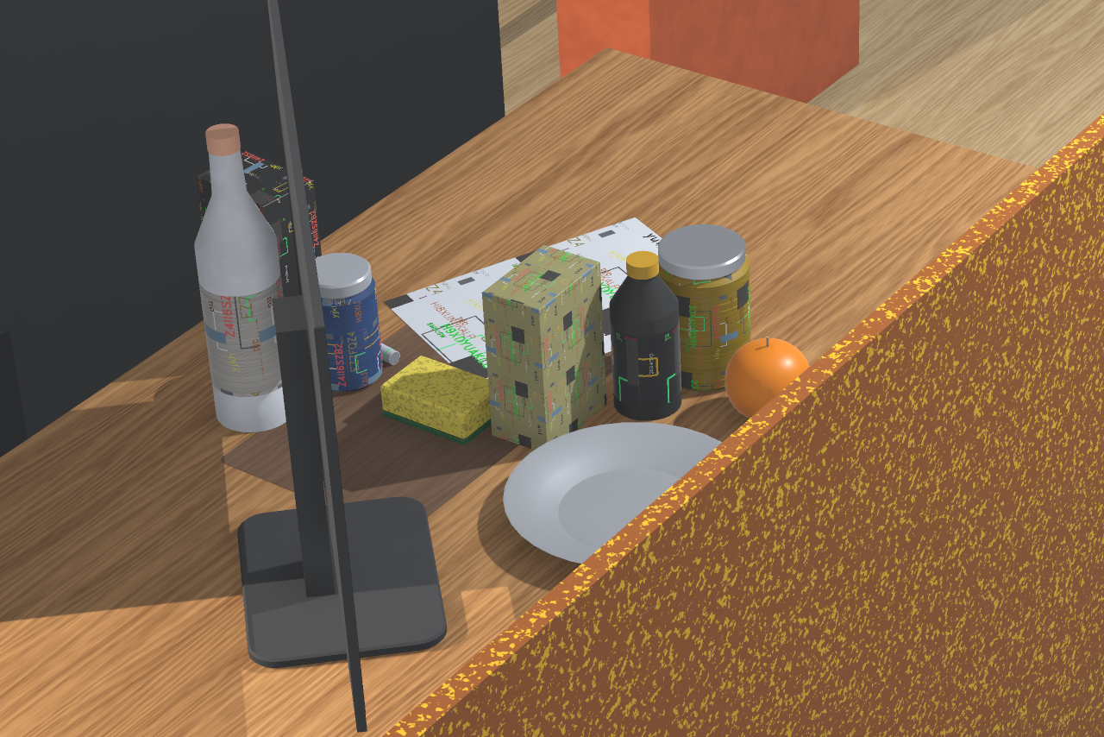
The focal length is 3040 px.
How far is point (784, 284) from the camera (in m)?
3.050
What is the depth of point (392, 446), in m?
2.838
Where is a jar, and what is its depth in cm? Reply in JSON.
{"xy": [350, 320], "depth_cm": 287.3}
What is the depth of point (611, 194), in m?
3.222
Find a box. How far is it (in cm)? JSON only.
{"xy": [544, 347], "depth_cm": 275.5}
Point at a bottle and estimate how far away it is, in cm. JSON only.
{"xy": [645, 343], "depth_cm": 280.8}
